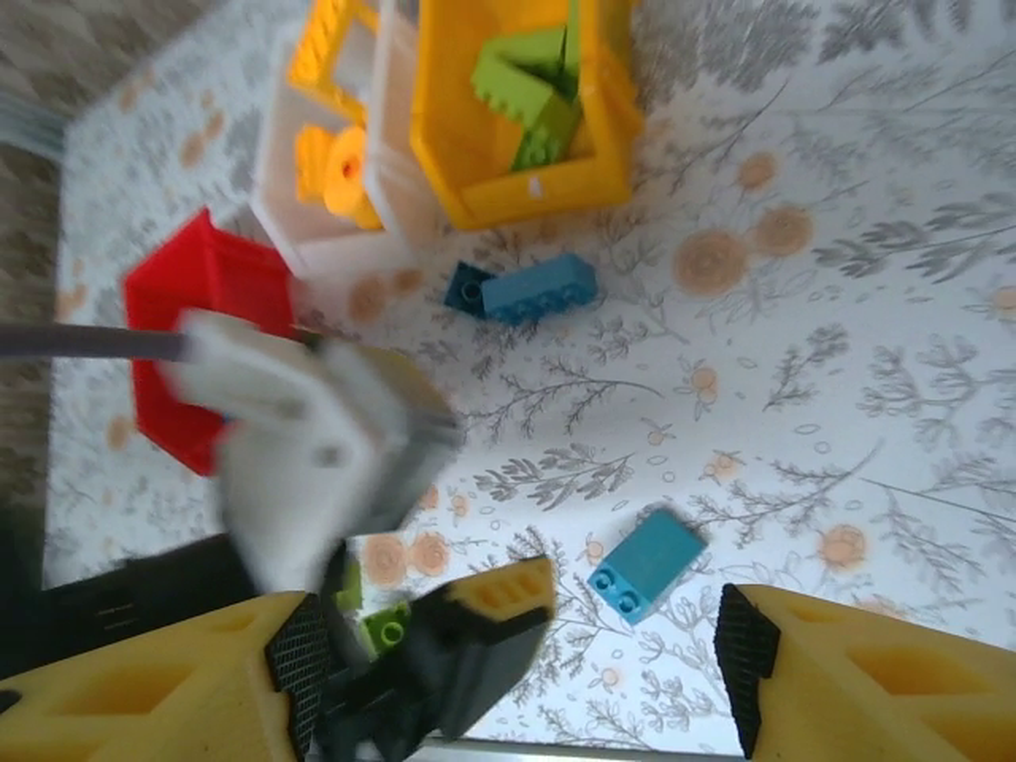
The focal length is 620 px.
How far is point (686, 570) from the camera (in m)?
0.325
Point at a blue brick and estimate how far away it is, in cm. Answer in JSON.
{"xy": [658, 551], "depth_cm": 31.9}
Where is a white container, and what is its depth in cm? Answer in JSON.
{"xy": [319, 245], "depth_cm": 44.9}
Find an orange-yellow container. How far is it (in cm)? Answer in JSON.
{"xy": [464, 143], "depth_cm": 40.4}
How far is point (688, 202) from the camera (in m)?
0.358
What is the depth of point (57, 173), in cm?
85.3
